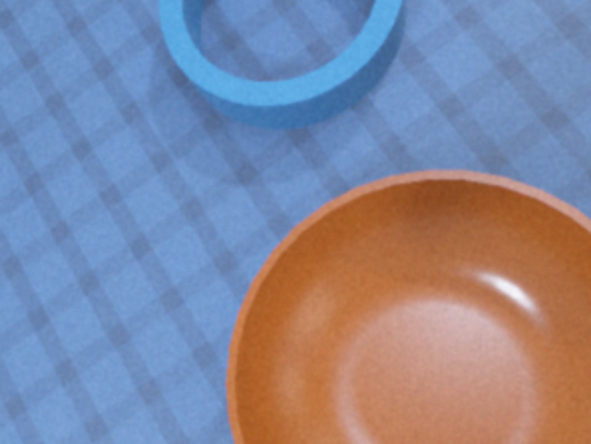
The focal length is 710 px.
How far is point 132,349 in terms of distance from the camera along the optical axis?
27.5 cm

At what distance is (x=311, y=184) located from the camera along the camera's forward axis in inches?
10.95

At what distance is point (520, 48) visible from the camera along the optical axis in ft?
0.907

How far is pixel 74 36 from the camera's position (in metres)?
0.314

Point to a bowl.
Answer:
[456,395]
